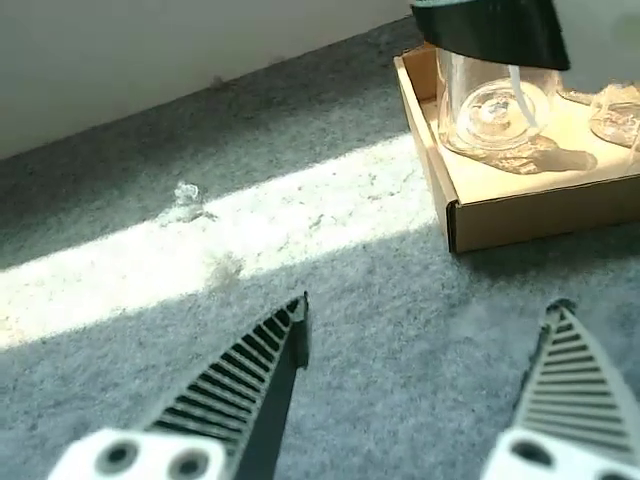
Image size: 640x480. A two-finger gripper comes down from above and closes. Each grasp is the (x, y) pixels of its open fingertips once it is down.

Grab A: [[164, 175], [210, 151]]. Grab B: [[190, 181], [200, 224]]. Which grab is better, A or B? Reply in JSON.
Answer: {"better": "B", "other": "misses"}

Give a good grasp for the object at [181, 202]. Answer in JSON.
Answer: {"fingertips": [[157, 218], [224, 189]]}

